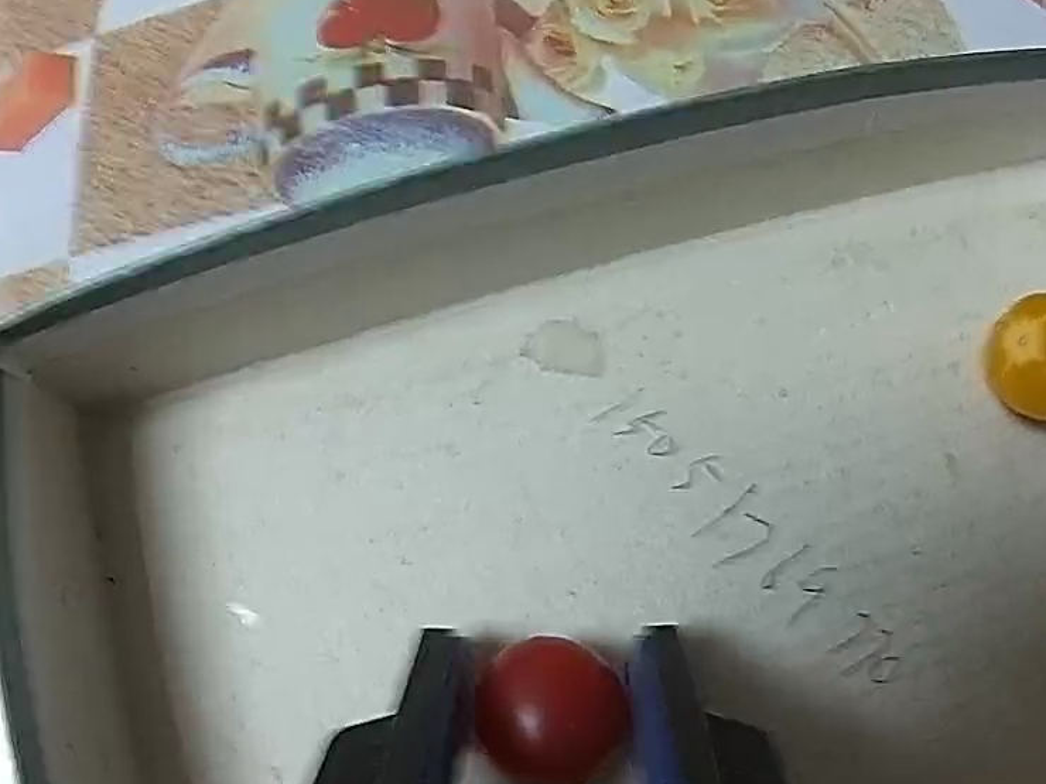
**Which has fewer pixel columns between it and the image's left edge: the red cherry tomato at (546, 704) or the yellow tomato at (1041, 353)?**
The red cherry tomato.

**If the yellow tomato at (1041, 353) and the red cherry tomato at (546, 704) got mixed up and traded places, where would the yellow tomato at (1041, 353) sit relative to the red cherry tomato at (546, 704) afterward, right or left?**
Left.

